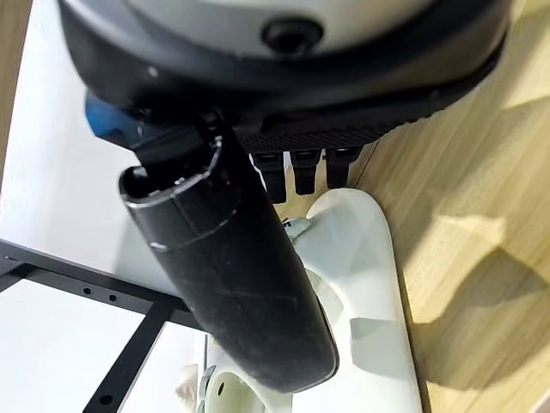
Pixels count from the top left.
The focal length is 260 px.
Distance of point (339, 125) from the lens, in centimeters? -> 6.1 centimeters
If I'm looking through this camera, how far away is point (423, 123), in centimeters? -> 16.0 centimeters
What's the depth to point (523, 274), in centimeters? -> 10.3 centimeters
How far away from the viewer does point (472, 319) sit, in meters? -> 0.118 meters
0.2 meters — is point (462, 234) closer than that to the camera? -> yes
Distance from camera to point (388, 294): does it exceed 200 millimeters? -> no
